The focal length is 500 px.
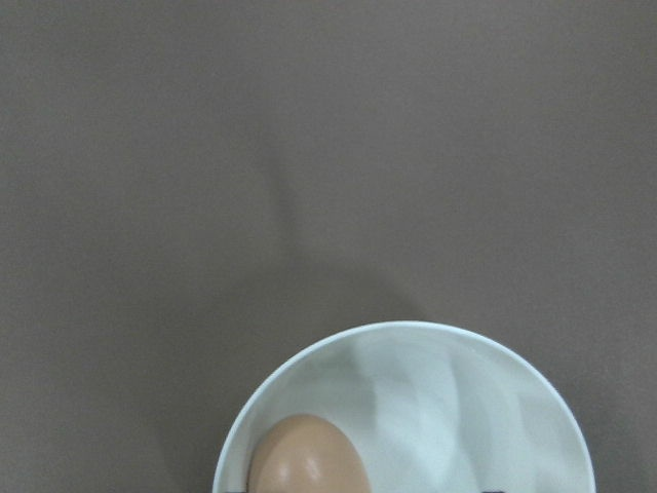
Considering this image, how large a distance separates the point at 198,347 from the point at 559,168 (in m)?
0.171

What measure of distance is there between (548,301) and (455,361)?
5.2cm

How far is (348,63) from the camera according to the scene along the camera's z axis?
8.28 inches

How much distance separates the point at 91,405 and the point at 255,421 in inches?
3.08

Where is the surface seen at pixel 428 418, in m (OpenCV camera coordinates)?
(0.023, 0.071, 0.208)

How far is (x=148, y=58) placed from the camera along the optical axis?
0.207 m

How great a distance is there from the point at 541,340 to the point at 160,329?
16.1 cm

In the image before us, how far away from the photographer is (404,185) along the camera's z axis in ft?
0.698

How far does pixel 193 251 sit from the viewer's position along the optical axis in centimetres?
20.9

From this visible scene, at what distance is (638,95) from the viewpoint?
21.6cm

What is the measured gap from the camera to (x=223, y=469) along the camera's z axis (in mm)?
156

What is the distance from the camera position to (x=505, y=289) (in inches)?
8.48

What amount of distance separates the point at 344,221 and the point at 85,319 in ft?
0.376

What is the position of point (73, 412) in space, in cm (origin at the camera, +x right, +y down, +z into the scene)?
(-12.4, 6.9, 20.7)

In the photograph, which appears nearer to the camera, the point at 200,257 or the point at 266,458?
the point at 266,458

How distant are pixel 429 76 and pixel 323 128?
0.164 ft

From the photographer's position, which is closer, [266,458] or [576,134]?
[266,458]

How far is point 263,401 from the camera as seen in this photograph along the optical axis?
0.576ft

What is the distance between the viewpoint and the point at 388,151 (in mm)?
212

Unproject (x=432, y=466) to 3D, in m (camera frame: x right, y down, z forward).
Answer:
(0.025, 0.092, 0.209)

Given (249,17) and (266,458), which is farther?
(249,17)
